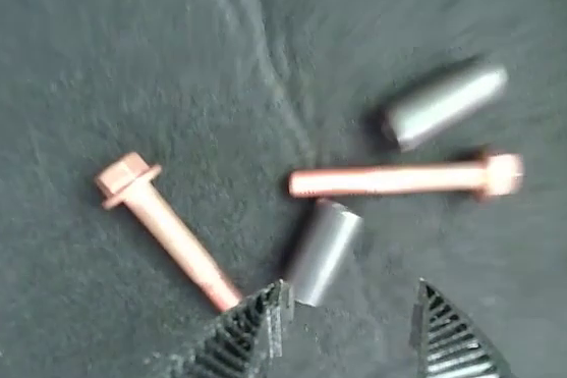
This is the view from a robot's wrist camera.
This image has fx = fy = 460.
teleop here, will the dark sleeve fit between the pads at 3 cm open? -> Yes.
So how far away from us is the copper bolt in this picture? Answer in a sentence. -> The depth of the copper bolt is 16.6 cm.
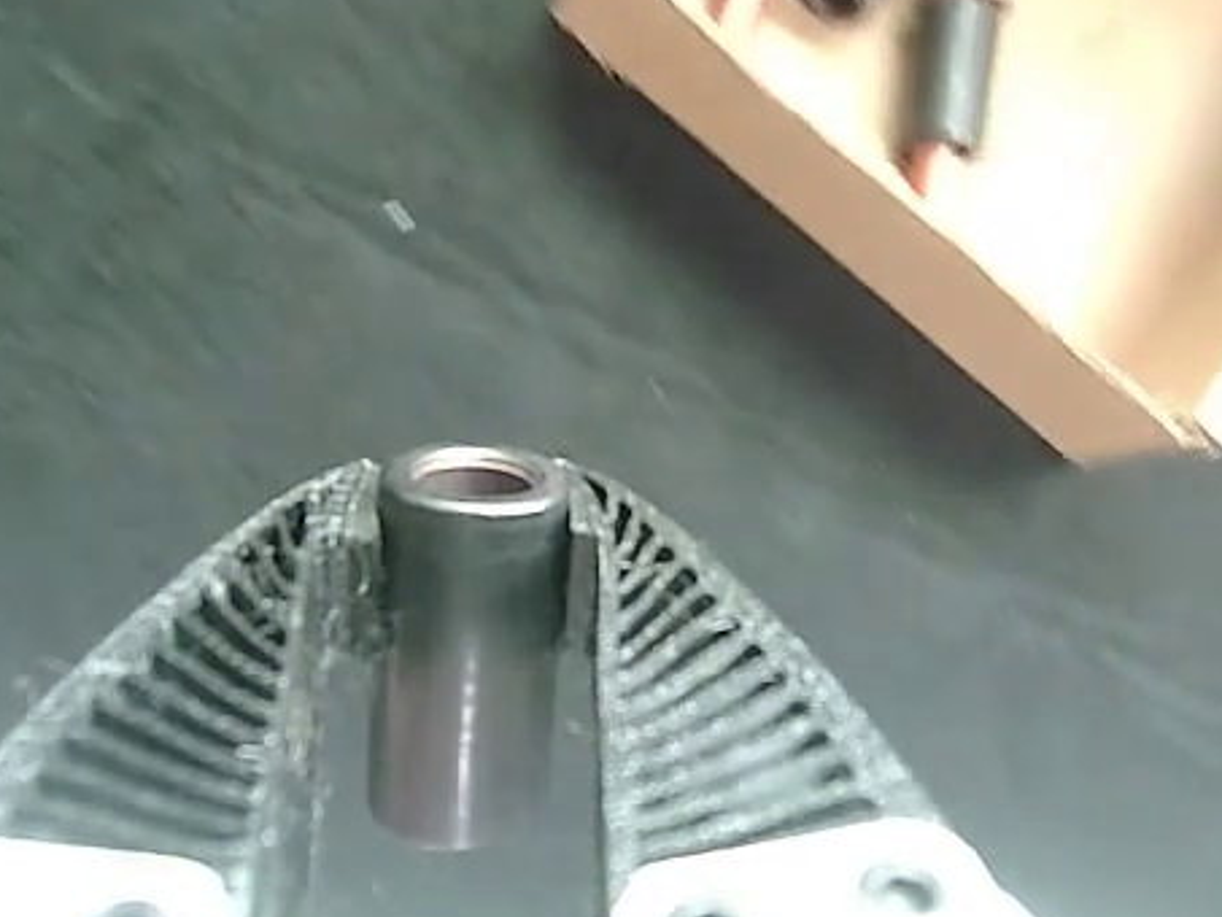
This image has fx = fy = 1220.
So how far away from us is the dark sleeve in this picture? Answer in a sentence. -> The depth of the dark sleeve is 12.1 cm.
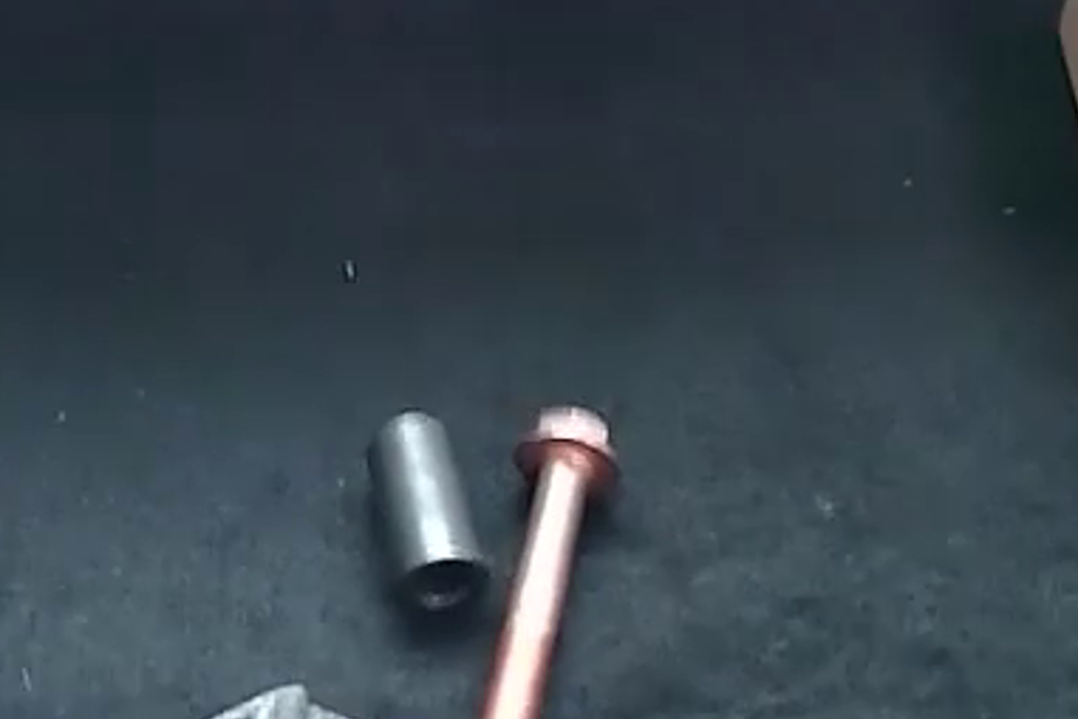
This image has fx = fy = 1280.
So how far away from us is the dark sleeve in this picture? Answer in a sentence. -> The depth of the dark sleeve is 23.4 cm.
